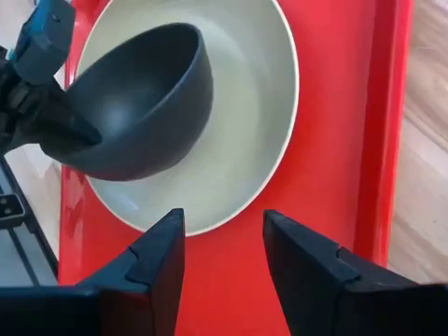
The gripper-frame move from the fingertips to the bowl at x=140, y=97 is 68mm to the left, 17mm up and 203mm forward.
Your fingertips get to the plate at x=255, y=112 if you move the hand 37mm to the right, 8mm up and 169mm forward.
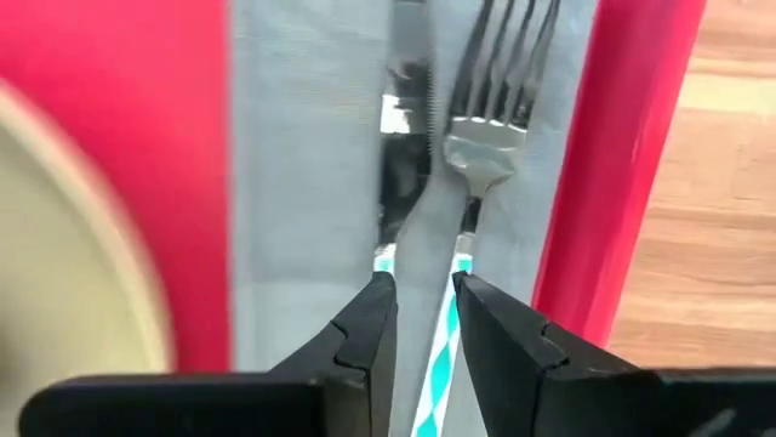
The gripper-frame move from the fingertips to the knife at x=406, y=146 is 7mm to the left, 30mm up and 48mm forward.
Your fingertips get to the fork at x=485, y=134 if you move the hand 22mm to the right, 34mm up and 48mm forward.
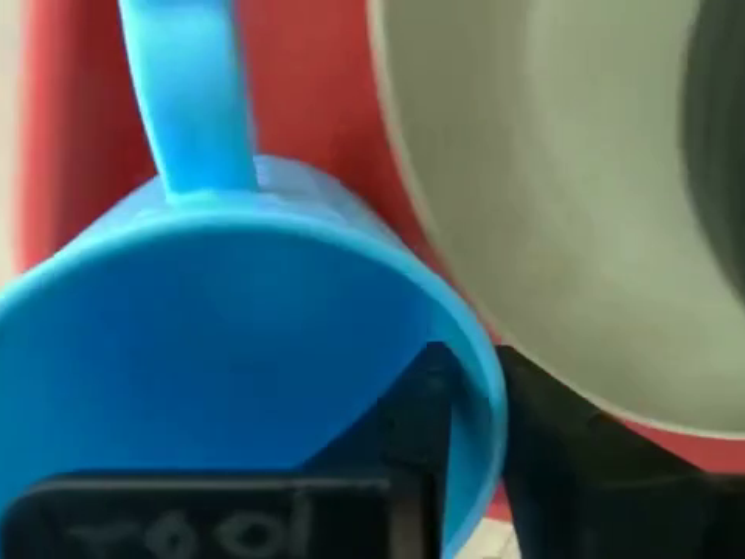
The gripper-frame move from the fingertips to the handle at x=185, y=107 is 46mm to the left, 55mm up and 18mm back.
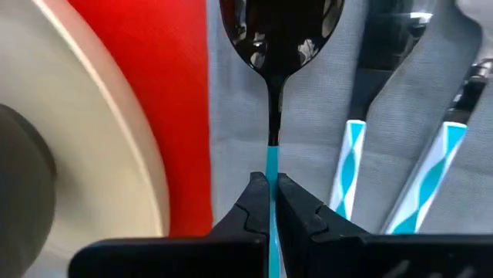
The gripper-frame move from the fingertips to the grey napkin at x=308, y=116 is 13mm to the right, 28mm up and 6mm forward.
